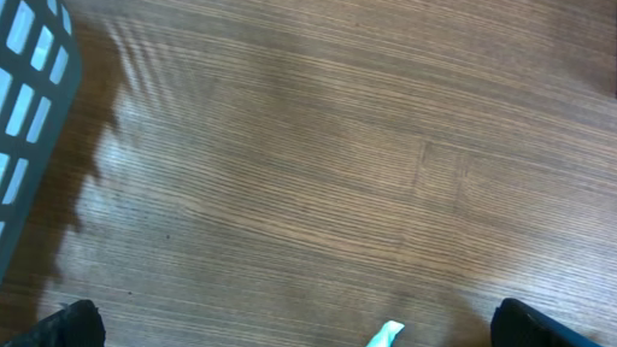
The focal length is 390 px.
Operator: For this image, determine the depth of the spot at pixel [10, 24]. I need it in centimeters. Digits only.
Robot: 16.9
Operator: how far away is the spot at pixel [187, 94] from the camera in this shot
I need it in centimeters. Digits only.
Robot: 28.2
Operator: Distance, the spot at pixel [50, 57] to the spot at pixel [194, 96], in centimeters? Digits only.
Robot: 9.4
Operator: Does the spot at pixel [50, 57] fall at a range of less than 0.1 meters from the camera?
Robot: No
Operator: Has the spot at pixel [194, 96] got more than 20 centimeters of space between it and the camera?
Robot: Yes
